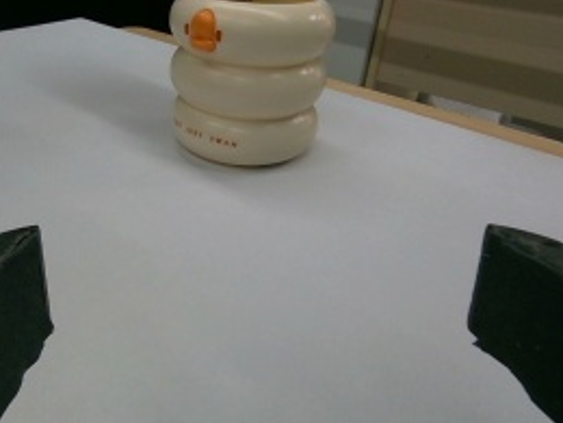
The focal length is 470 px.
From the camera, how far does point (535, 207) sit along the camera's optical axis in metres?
0.32

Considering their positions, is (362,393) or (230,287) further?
(230,287)

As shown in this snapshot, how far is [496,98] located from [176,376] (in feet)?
4.62

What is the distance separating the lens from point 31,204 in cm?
24.3

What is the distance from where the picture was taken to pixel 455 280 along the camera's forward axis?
0.789ft

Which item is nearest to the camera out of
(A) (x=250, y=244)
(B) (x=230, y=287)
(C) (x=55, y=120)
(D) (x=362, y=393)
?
(D) (x=362, y=393)

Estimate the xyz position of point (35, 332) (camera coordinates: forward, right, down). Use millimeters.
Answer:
(81, -45, 23)

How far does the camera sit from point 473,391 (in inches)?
7.32

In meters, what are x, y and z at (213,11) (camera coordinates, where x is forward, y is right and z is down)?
(0.257, -0.038, -0.110)

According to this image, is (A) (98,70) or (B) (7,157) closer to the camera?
(B) (7,157)

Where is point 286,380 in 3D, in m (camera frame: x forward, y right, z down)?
(0.176, 0.002, 0.063)

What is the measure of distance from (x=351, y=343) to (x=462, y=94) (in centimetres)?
137.0

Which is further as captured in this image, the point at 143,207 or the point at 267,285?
the point at 143,207

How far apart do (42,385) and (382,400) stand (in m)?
0.12

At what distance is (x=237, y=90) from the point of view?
277 millimetres

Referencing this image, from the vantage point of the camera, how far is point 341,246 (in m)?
0.25

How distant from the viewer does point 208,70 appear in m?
0.28

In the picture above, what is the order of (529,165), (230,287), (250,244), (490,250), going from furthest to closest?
(529,165) → (250,244) → (230,287) → (490,250)

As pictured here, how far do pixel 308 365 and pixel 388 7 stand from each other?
4.649ft

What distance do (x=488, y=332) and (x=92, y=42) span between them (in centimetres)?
54.5

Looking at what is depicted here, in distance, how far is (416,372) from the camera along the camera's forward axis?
18.9cm

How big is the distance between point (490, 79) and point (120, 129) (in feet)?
4.16

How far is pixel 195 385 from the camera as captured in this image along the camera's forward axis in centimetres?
16.7
